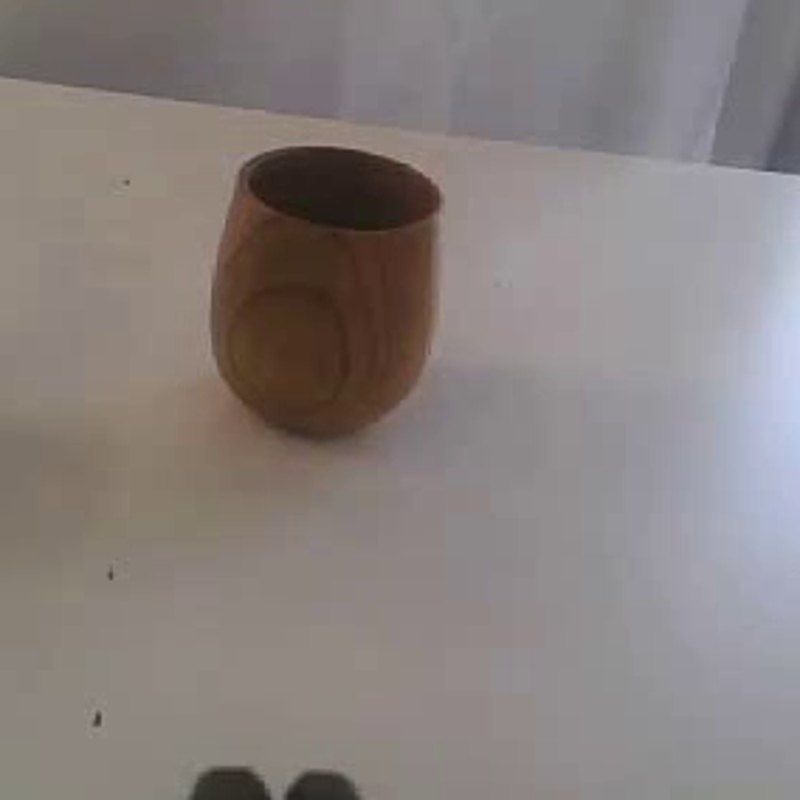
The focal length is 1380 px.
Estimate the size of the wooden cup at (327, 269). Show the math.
Physical size: about 9.4 cm
Edge pixels: (307, 435), (342, 150)
Apparent size = sqrt((342 - 307)^2 + (435 - 150)^2) = 287 px
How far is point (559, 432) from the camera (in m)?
0.491
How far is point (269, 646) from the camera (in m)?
0.377
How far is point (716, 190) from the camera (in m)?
0.715
